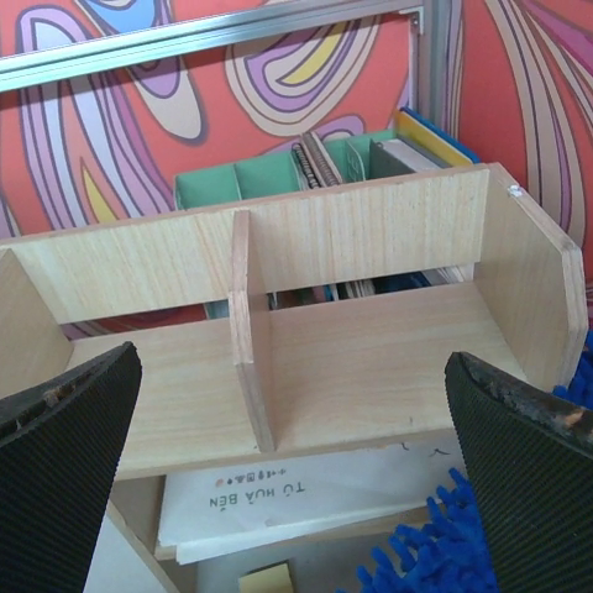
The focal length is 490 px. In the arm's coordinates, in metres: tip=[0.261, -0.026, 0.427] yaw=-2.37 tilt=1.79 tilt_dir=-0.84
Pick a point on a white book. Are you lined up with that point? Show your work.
White book: at (313, 493)
Spot straight below the gripper: below the picture
Error right in the picture ≈ -0.028 m
Error up in the picture ≈ 0.125 m
Picture right, in the arm's axes = (cos(yaw), sin(yaw)) = (cos(-2.37), sin(-2.37)) = (-0.717, -0.697)
Picture up, in the arm's axes = (-sin(yaw), cos(yaw)) = (0.697, -0.717)
Move = error right · picture right + error up · picture up = -0.028 · (-0.717, -0.697) + 0.125 · (0.697, -0.717) = (0.107, -0.070) m
New position = tip + move = (0.261, -0.026) + (0.107, -0.070) = (0.368, -0.096) m
Length of the move = √(0.107² + (-0.070)²) = 0.128 m
Lined up (within 0.02 m)? 0.128 ≥ 0.02, so no
